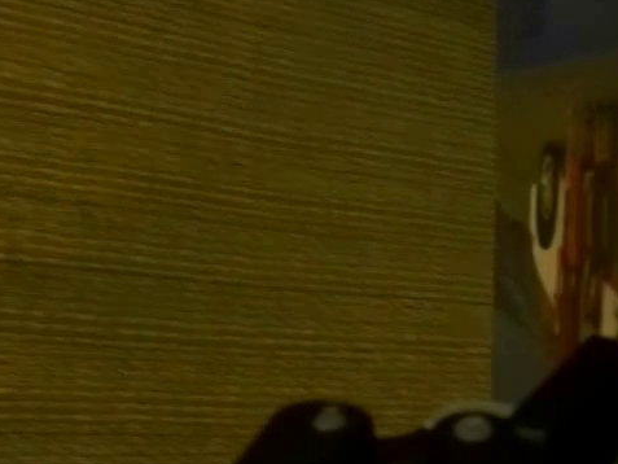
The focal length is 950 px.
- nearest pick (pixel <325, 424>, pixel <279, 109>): pixel <325, 424>
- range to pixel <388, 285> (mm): 383
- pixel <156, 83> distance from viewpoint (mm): 360
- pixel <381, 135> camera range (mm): 387
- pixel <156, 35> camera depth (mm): 361
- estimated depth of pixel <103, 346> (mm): 345
